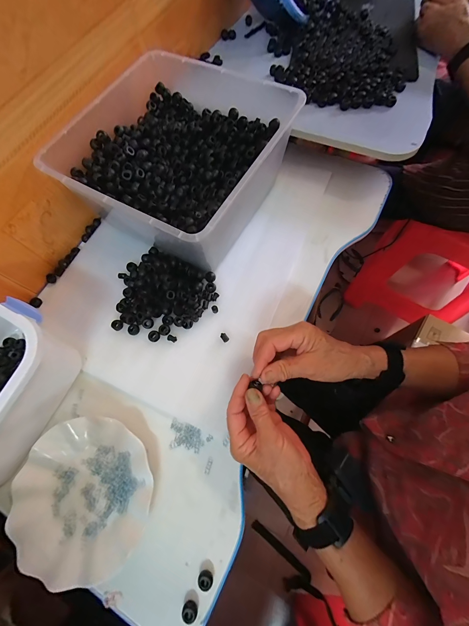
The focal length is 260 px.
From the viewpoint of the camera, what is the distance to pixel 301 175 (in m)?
0.514

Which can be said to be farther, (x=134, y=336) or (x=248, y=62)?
(x=248, y=62)

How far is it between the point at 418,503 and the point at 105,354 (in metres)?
0.451

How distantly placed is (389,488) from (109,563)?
1.157ft

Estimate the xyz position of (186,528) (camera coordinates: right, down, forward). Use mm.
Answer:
(-61, 275, 336)

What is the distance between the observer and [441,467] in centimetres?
27.1

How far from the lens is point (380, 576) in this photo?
264mm

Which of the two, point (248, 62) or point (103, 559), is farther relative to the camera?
point (248, 62)

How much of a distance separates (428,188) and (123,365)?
754mm

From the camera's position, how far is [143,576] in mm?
318

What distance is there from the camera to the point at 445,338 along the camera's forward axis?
729 mm

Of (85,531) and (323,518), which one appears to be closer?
(323,518)

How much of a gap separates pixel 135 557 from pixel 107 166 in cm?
54.0

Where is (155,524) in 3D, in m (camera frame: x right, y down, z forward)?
(-0.100, 0.269, 0.333)

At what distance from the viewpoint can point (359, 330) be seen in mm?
1051

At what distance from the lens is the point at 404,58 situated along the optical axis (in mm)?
514

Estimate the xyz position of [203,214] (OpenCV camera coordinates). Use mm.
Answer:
(-43, -137, 365)

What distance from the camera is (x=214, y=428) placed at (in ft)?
1.221

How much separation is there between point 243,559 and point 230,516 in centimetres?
71.1

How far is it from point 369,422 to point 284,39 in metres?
0.834

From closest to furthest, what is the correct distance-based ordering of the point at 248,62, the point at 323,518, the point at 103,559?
the point at 323,518, the point at 103,559, the point at 248,62

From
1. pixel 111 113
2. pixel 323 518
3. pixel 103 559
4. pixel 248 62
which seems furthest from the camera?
pixel 248 62

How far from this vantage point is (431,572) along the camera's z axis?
0.738 ft
